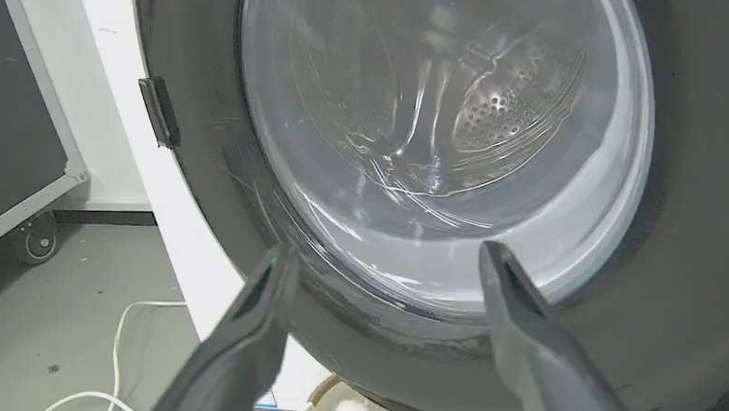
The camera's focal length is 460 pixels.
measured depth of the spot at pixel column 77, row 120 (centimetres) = 112.9
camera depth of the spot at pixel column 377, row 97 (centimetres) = 42.6
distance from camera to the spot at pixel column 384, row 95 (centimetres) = 42.5
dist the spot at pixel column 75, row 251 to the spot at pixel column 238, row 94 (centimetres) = 99.9
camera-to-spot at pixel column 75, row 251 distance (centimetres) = 117.4
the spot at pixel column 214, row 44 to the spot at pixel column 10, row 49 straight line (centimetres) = 89.5
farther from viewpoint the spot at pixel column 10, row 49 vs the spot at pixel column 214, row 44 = spot at pixel column 10, row 49
